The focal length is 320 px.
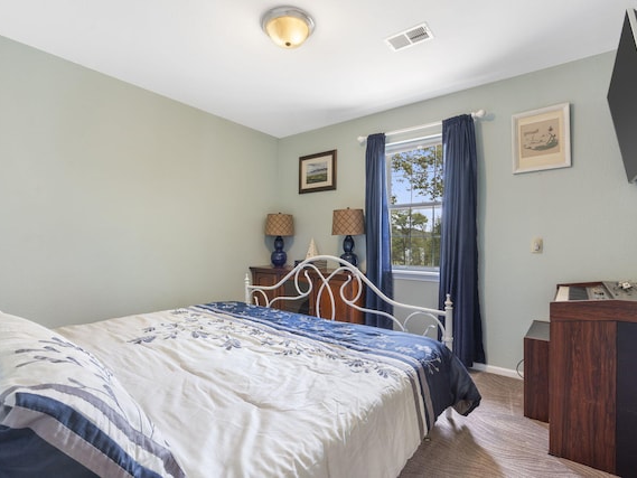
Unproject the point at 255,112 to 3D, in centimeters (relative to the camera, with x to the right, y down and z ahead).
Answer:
(-67, -135, 341)

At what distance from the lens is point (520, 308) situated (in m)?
2.59

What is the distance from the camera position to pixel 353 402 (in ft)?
3.51

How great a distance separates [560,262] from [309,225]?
2450 mm

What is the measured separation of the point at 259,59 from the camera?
2.43 m

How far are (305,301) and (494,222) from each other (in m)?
1.98

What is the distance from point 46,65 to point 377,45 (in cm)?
242

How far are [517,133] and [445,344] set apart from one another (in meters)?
1.87

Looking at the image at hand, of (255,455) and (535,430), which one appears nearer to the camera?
(255,455)

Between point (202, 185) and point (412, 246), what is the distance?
2255 mm

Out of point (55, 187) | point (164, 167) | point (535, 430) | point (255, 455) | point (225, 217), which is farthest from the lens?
point (225, 217)

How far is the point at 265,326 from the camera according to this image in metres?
1.95

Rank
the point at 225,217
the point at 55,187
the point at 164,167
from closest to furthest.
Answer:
the point at 55,187
the point at 164,167
the point at 225,217

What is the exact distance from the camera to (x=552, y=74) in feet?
8.14

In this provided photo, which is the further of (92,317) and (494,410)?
(92,317)

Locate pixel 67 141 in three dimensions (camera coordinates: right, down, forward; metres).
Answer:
(-1.93, -0.75, 2.43)

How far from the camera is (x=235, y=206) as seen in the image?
367 cm

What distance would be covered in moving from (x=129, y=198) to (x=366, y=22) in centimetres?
233

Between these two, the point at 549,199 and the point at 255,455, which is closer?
the point at 255,455

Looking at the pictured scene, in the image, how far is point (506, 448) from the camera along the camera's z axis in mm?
1728

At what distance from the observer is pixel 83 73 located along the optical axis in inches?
98.5

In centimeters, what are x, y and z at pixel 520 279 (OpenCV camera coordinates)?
(161, 32, 259)

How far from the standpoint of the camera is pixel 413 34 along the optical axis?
214cm
